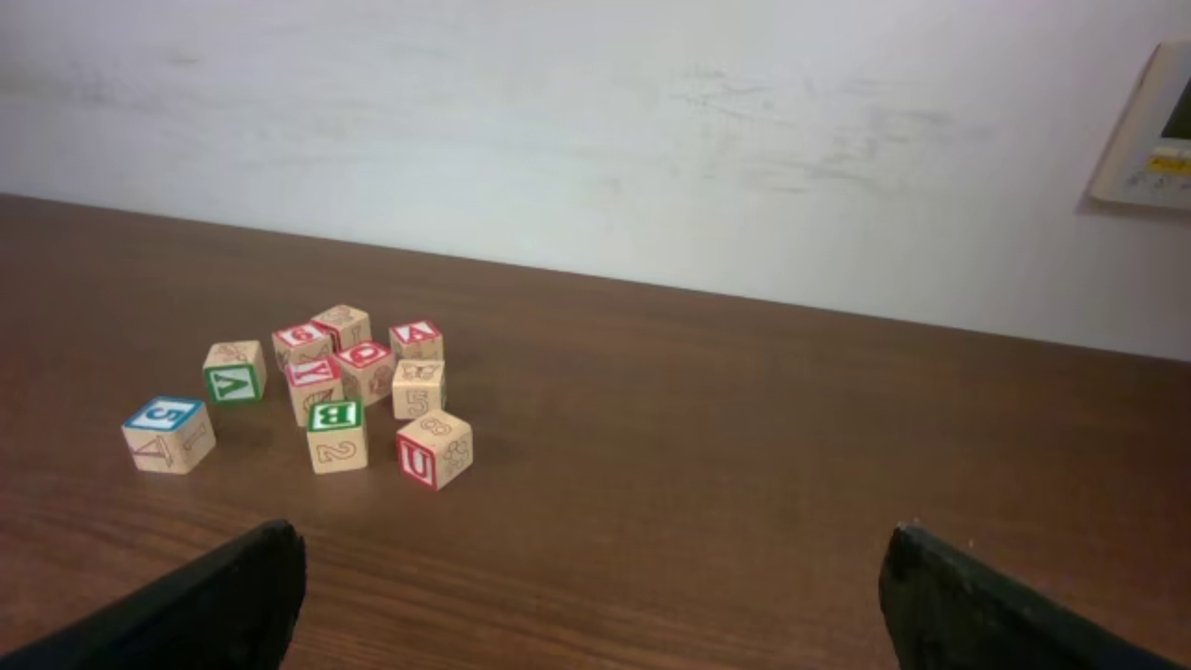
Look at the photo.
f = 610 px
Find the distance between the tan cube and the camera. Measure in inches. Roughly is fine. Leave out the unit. 16
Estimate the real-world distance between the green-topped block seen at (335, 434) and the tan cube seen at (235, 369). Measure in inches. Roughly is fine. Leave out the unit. 4
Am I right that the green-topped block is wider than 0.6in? yes
